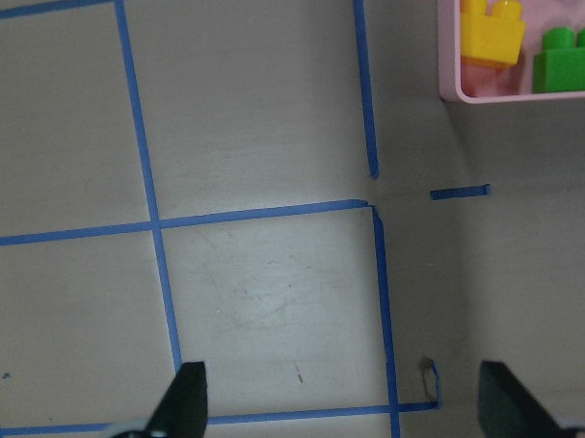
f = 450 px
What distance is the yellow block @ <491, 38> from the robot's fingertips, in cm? 36.2 centimetres.
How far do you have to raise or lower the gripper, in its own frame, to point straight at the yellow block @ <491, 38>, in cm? Up 18.5 centimetres.
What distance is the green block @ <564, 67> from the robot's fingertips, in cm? 37.9 centimetres.
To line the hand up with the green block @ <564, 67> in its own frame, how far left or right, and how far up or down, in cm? Right 21.7 centimetres, up 15.7 centimetres.
